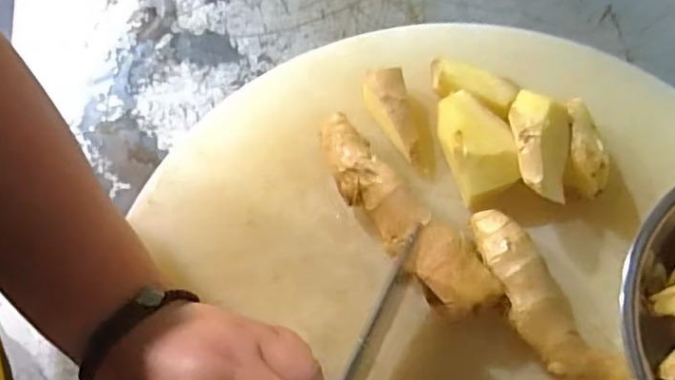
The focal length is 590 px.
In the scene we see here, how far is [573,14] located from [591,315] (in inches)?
9.69

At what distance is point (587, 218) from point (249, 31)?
11.13 inches

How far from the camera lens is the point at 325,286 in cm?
33.6

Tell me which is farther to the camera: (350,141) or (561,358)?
(350,141)

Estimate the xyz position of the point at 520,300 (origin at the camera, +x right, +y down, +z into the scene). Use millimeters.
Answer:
(95, 58, 304)

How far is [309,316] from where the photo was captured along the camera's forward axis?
13.01 inches

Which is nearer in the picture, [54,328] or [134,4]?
[54,328]

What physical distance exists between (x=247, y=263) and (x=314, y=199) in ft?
0.181

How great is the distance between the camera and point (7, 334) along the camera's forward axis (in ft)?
1.230

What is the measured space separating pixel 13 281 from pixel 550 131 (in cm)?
28.1

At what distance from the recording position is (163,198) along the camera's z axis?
0.354m

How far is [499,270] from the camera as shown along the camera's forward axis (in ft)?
1.025

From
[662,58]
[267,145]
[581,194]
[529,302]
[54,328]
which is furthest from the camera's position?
[662,58]

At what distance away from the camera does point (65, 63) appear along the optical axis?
1.483ft

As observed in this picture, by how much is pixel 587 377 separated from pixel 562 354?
0.016 metres

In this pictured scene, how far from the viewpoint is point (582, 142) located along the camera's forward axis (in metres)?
0.330

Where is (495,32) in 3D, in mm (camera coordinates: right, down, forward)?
(103, -103, 391)

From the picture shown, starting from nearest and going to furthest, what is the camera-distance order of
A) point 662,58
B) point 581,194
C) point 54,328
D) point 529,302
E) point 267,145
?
point 54,328
point 529,302
point 581,194
point 267,145
point 662,58

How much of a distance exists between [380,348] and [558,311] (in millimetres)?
94

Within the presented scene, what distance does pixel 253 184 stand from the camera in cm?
36.0

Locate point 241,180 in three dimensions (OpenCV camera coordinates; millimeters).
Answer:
(-59, -5, 361)

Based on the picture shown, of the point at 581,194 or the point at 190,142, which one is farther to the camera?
the point at 190,142

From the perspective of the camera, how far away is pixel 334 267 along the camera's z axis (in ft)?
1.110
